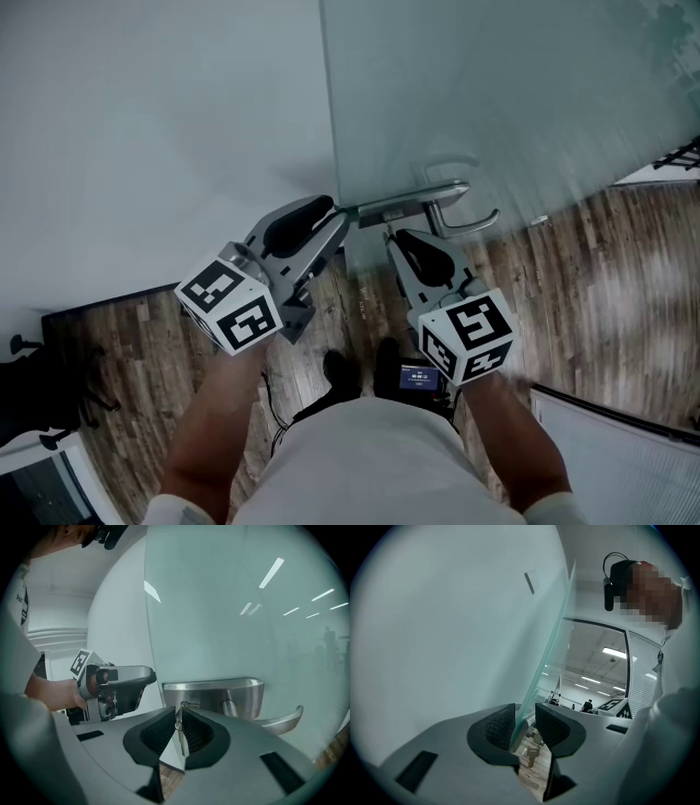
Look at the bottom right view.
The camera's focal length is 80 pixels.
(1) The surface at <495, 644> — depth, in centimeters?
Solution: approx. 20.1 cm
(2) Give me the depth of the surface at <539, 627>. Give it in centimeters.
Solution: approx. 37.3 cm
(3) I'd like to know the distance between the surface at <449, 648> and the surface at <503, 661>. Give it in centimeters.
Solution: approx. 14.9 cm
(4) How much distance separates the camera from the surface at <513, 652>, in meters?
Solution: approx. 0.268 m
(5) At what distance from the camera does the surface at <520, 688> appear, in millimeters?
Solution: approx. 380 mm
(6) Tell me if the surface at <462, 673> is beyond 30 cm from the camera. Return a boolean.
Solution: false
